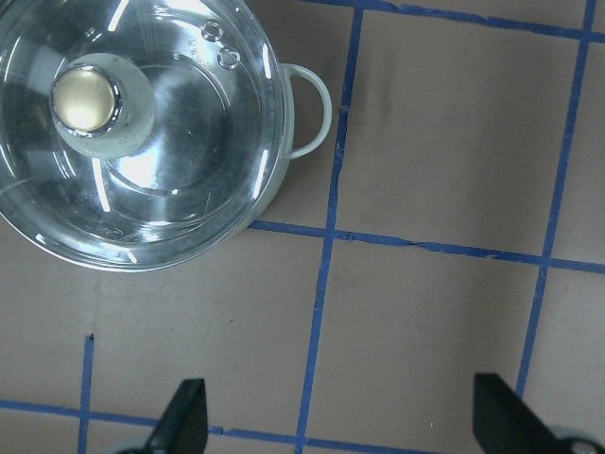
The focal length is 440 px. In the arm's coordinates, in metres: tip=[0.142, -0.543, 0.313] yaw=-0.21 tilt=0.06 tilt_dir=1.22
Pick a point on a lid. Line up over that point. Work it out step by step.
Lid: pixel (142, 106)
Where the gripper would land: (314, 266)
Error right in the picture ≈ -0.113 m
Error up in the picture ≈ 0.133 m
Picture right, in the arm's axes = (cos(yaw), sin(yaw)) = (cos(-0.21), sin(-0.21)) = (0.978, -0.208)
Picture up, in the arm's axes = (-sin(yaw), cos(yaw)) = (0.208, 0.978)
Move = error right × picture right + error up × picture up = -0.113 × (0.978, -0.208) + 0.133 × (0.208, 0.978) = (-0.083, 0.154) m
New position = tip + move = (0.142, -0.543) + (-0.083, 0.154) = (0.059, -0.389) m
Length of the move = √((-0.083)² + 0.154²) = 0.175 m
Lined up to begin with (within 0.02 m)? 0.175 ≥ 0.02, so no
